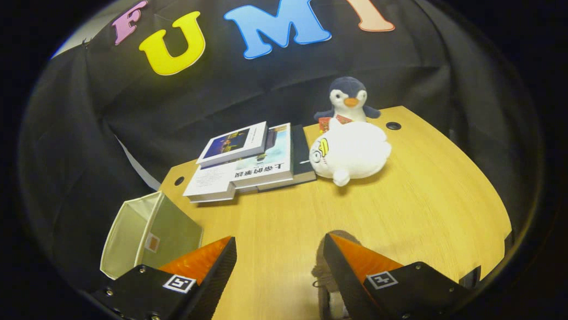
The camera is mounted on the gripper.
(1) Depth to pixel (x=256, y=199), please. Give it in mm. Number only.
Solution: 461
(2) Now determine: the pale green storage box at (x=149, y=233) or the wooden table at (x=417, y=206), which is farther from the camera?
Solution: wooden table
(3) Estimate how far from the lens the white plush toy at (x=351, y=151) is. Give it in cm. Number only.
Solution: 36.6
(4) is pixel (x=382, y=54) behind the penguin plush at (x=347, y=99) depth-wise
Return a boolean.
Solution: true
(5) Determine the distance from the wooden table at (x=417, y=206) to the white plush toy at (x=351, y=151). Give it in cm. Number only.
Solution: 20.3
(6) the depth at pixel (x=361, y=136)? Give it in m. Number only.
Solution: 0.371
